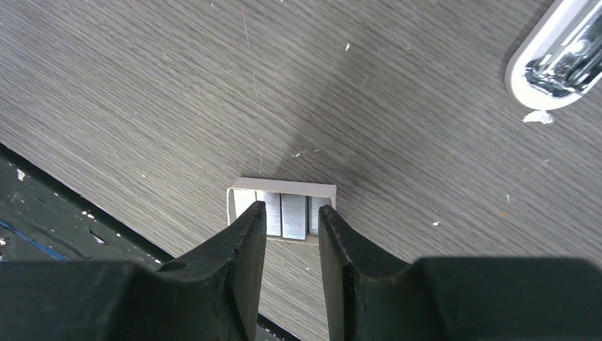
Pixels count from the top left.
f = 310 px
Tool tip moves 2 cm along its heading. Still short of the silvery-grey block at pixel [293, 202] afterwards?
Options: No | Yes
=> No
